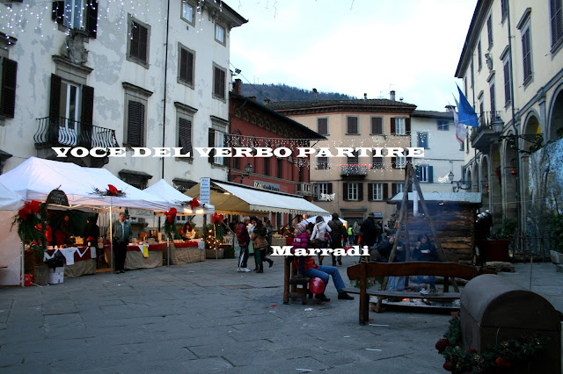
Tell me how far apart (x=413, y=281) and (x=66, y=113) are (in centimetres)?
1270

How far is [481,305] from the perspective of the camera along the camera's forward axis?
11.0ft

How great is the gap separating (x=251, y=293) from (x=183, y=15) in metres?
17.1

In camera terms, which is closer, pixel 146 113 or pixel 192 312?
pixel 192 312

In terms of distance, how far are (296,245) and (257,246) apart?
16.2ft

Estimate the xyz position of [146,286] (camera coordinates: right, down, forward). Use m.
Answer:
(-2.75, 2.04, 9.98)

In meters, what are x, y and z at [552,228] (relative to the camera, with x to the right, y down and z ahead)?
(7.09, 1.10, 12.84)

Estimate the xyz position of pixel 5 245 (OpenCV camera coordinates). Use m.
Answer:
(-5.71, 1.21, 10.13)

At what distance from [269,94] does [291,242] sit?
230 ft

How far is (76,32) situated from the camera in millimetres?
16516

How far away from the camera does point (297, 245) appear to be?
25.6 feet

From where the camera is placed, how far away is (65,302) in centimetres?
796

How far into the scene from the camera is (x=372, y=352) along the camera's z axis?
4.75m

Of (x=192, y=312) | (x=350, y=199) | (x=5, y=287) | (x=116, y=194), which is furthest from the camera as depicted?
(x=350, y=199)

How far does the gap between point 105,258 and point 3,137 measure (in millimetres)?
4855

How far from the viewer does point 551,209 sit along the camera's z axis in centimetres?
1395

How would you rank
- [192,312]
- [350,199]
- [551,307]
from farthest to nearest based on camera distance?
[350,199] → [192,312] → [551,307]

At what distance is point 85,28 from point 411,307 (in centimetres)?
1535

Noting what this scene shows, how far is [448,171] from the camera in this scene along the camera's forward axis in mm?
45375

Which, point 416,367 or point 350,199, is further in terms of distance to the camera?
point 350,199

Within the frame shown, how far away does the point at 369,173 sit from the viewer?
44.9 meters

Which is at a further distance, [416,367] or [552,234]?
[552,234]

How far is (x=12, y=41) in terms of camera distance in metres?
14.6
